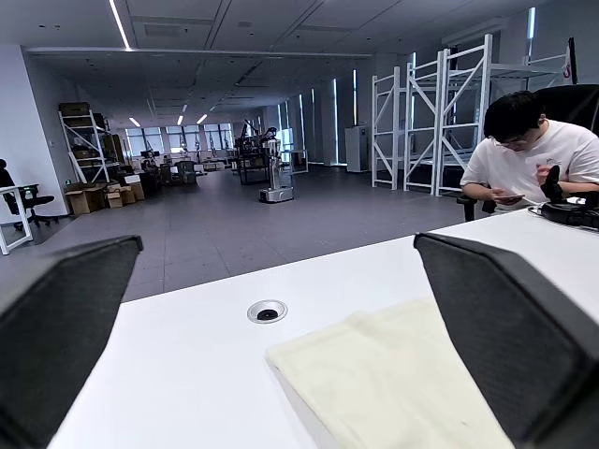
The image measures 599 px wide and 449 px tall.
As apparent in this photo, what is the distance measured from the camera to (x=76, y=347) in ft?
0.218

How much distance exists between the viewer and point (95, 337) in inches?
2.93

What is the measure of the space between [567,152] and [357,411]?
4.376 ft

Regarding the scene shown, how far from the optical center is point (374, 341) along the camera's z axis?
1.207 ft

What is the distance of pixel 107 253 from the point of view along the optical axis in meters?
0.079

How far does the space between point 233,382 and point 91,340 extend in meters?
0.279

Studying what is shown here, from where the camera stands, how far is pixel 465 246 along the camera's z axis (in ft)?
0.235

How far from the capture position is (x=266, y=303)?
47.7cm

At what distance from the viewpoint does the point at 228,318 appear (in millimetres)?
443

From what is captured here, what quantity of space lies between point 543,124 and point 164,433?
58.75 inches

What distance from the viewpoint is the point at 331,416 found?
26.6cm

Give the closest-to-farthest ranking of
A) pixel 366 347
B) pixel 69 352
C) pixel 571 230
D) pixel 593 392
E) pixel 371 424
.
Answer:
pixel 593 392 < pixel 69 352 < pixel 371 424 < pixel 366 347 < pixel 571 230

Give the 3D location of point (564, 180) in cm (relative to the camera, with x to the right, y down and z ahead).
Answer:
(102.5, -21.6, 108.0)

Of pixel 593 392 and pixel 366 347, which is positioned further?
pixel 366 347

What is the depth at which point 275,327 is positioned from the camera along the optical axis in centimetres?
41.1

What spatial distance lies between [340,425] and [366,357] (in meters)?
0.097

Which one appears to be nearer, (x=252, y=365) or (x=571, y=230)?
(x=252, y=365)

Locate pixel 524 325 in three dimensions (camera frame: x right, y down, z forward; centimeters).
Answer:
(4.2, 1.7, 5.3)

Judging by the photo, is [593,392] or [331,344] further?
[331,344]

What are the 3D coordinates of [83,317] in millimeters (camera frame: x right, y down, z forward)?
(-52, 20, 69)

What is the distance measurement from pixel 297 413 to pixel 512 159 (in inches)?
54.58

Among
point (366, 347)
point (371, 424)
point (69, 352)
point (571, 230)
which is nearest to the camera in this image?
point (69, 352)

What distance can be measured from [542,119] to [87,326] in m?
1.498
